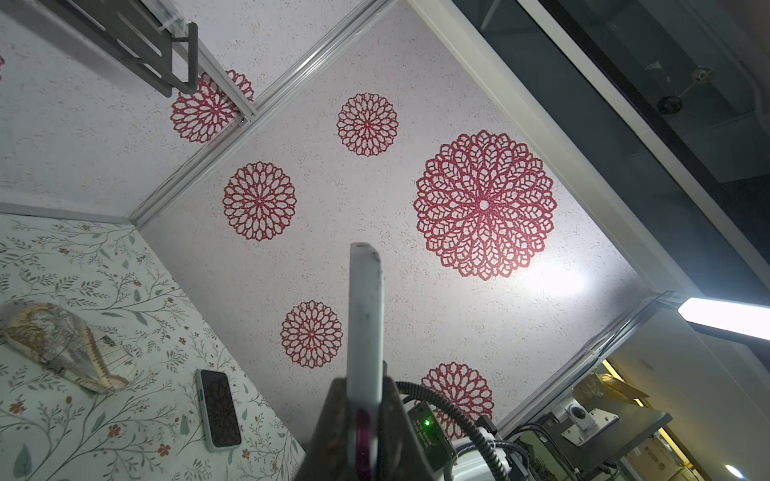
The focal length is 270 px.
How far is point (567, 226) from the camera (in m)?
0.733
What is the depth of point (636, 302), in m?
0.725
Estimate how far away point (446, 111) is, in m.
0.742
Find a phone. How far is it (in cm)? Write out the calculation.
Location: (215, 398)
Edges: (201, 412), (234, 406)
Apparent size = √((234 - 201)² + (412 - 406)²) = 34 px
Physical size ≈ 6.5 cm
Distance = focal length × physical size / apparent size = 270 × 6.5 / 34 = 51.6 cm
